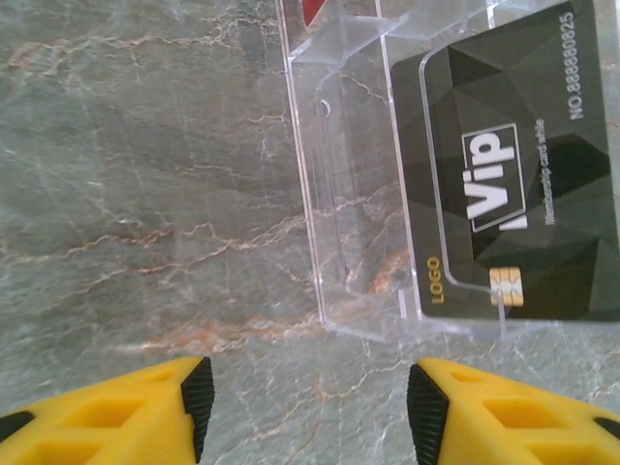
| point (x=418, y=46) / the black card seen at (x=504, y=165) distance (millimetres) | 51 |
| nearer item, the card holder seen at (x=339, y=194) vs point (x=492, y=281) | point (x=492, y=281) |
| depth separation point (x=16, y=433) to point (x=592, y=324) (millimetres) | 45 |
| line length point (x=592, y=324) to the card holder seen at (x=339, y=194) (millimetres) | 87 |
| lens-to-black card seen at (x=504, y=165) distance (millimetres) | 110 |
